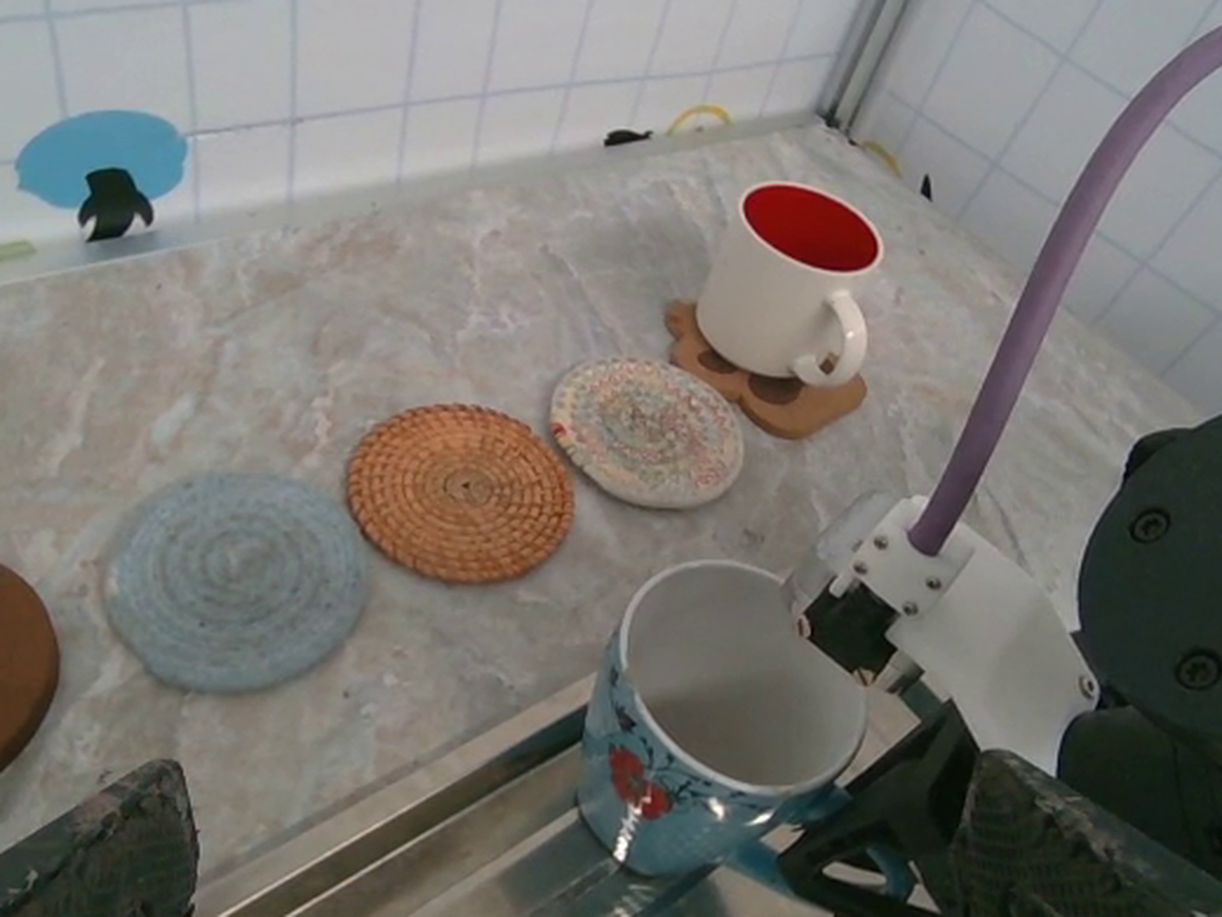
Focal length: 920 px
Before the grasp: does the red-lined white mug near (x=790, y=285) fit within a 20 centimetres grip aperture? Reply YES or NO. YES.
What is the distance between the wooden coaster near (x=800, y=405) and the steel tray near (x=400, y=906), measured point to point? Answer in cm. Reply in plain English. The Euclidean distance from the wooden coaster near (x=800, y=405) to the steel tray near (x=400, y=906) measures 34.4 centimetres.
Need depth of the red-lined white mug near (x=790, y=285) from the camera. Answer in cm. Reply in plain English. The camera's distance to the red-lined white mug near (x=790, y=285) comes out to 48.3 centimetres.
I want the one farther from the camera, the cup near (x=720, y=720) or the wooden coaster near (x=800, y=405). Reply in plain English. Between the wooden coaster near (x=800, y=405) and the cup near (x=720, y=720), the one that lies farther from the camera is the wooden coaster.
